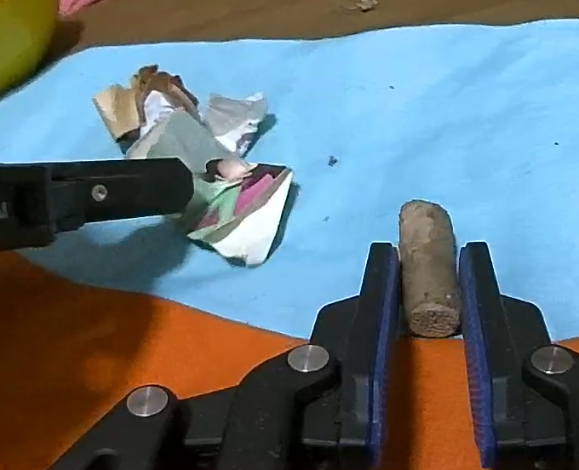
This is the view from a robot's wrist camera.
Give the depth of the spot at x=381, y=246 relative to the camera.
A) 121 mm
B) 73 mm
A
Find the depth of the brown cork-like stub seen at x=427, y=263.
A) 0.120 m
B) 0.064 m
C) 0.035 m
A
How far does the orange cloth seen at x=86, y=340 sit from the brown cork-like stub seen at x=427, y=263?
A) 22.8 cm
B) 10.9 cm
B
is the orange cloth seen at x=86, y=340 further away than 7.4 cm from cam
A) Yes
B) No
A
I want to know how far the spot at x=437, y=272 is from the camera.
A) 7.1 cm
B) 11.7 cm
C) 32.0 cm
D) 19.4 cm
B
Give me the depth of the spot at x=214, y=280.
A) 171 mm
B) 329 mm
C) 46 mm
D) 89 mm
A
